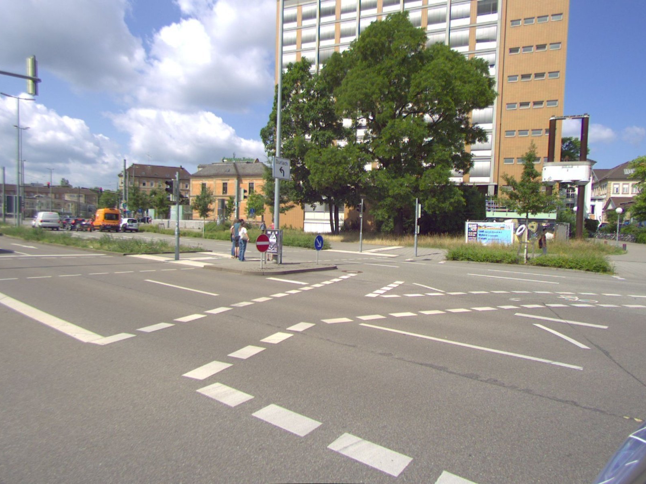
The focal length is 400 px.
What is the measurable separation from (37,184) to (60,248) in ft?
151

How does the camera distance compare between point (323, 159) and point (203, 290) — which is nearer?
point (203, 290)

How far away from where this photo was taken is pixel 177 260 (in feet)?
50.6

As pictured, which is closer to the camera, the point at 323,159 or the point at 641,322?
the point at 641,322

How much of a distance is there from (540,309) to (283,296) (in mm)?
5281

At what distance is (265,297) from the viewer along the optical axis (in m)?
8.22

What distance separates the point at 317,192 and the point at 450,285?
31399 mm

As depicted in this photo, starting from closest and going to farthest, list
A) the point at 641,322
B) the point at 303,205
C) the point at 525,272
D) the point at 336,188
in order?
the point at 641,322 → the point at 525,272 → the point at 336,188 → the point at 303,205

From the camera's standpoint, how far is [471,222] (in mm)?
30988

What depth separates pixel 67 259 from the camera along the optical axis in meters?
14.4

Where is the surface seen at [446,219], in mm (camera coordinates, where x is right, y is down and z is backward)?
(11960, -2152, -38931)

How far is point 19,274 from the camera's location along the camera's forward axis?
32.8ft

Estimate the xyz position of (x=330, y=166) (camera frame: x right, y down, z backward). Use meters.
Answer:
(0.57, -5.84, -31.97)

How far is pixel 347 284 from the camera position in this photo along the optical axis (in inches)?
426

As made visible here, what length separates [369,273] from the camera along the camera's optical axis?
533 inches

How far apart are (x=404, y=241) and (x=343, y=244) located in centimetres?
498

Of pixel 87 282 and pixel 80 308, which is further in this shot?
pixel 87 282

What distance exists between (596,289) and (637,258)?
15.3 m

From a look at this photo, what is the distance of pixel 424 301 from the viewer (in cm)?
853

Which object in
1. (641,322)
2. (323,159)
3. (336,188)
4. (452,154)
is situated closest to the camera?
(641,322)

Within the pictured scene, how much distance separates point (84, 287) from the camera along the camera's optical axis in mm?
8562

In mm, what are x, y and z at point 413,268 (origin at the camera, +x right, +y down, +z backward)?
(3613, 1033, -16055)

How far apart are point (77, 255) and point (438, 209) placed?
31.6m
